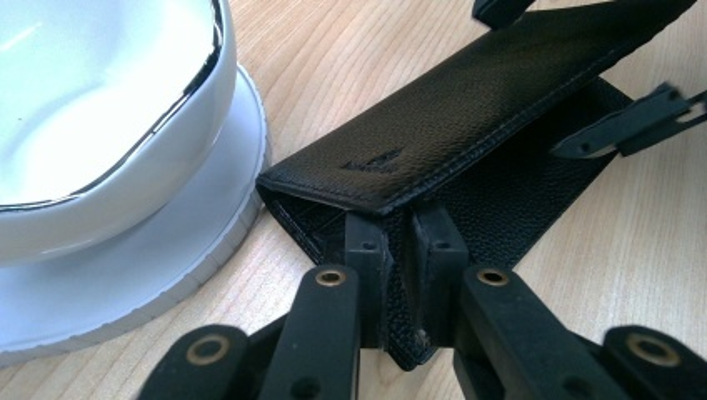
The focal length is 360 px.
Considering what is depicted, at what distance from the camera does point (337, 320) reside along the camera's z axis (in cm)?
6.0

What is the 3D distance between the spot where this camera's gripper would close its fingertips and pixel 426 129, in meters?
0.04

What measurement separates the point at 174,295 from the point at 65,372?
0.04 m

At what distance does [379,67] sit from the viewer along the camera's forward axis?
0.21 meters

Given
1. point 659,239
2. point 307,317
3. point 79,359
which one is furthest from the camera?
point 659,239

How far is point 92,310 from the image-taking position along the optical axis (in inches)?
5.00

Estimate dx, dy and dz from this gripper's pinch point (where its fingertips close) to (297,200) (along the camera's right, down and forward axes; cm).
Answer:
(-3.2, -0.7, 3.3)

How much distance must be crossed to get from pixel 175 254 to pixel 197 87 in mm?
69

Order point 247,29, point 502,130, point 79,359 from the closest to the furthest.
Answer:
point 502,130
point 79,359
point 247,29

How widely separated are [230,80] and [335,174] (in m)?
0.05

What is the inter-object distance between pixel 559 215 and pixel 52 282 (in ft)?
0.69

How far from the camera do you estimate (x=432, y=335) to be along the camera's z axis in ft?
0.26

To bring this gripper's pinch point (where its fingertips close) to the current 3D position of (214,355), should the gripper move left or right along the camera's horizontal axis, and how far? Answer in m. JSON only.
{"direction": "left", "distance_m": 0.031}

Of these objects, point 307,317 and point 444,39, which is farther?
point 444,39

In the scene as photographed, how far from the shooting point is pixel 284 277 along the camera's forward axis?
0.493 ft

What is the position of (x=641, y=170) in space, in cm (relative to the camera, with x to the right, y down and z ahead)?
(15.1, -1.5, 18.8)

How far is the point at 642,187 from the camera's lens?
0.18 meters

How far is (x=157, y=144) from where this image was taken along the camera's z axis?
95 millimetres

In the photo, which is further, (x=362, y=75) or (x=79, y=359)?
(x=362, y=75)

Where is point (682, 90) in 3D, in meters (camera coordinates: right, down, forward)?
(0.199, -0.066, 0.218)

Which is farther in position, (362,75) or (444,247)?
(362,75)

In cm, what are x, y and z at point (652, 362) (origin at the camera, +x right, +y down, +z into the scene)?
(4.4, 2.4, 5.3)

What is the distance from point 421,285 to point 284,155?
0.12 metres

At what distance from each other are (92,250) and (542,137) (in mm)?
210

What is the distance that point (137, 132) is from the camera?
159 millimetres

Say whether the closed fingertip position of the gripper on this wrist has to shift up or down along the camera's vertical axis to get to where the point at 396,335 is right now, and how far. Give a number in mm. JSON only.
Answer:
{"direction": "down", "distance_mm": 40}

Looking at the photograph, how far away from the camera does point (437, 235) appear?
0.08m
